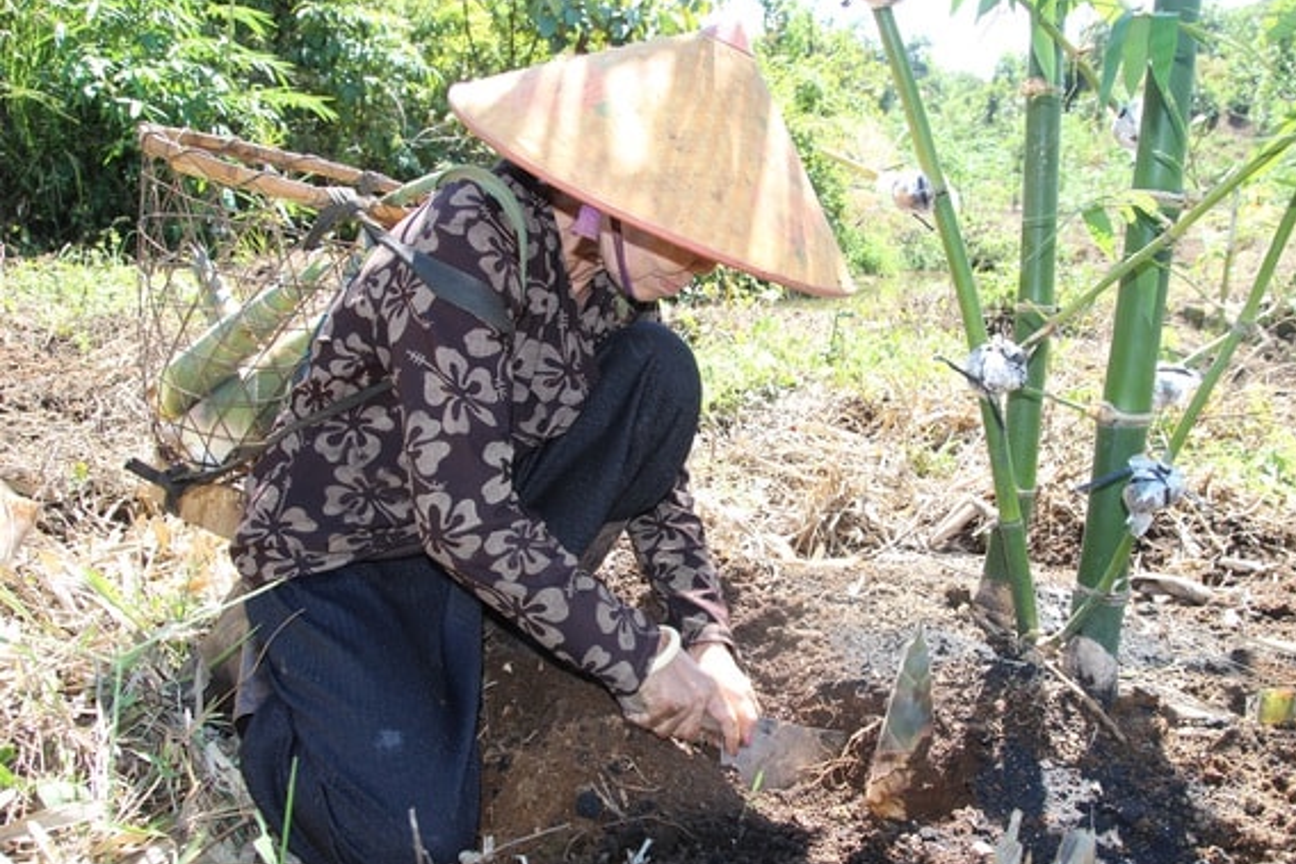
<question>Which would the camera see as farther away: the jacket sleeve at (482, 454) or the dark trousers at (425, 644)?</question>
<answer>the dark trousers</answer>
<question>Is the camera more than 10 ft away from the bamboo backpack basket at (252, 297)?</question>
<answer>no</answer>
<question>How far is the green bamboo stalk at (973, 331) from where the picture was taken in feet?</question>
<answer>about 6.1 ft</answer>
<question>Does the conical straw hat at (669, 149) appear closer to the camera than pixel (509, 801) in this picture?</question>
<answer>yes</answer>
